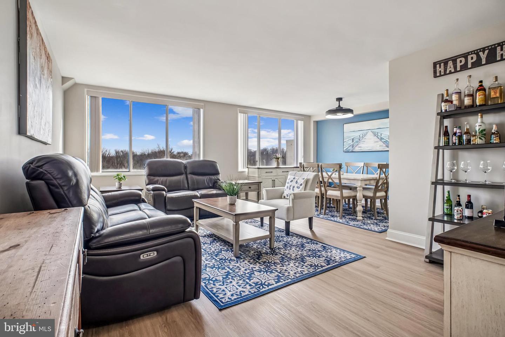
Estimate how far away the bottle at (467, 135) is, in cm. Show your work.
Opposite edges: (467, 123), (466, 144)
Real size ≈ 22.2 cm
Size in pixels = sqrt((467 - 466)^2 + (144 - 123)^2) = 21 px
Focal length ≈ 220 px
Depth = focal length * real size / size in pixels = 220 * 22.2 / 21 = 232.6 cm
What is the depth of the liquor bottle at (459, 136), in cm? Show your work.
Opposite edges: (459, 126), (459, 145)
Real size ≈ 20.5 cm
Size in pixels = 145 - 126 = 19 px
Depth = focal length * real size / size in pixels = 220 * 20.5 / 19 = 237.4 cm
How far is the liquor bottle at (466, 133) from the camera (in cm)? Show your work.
Opposite edges: (466, 122), (466, 144)
Real size ≈ 22.7 cm
Size in pixels = 144 - 122 = 22 px
Depth = focal length * real size / size in pixels = 220 * 22.7 / 22 = 227.0 cm
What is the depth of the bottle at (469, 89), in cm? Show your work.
Opposite edges: (469, 74), (469, 107)
Real size ≈ 35.0 cm
Size in pixels = 107 - 74 = 33 px
Depth = focal length * real size / size in pixels = 220 * 35.0 / 33 = 233.3 cm
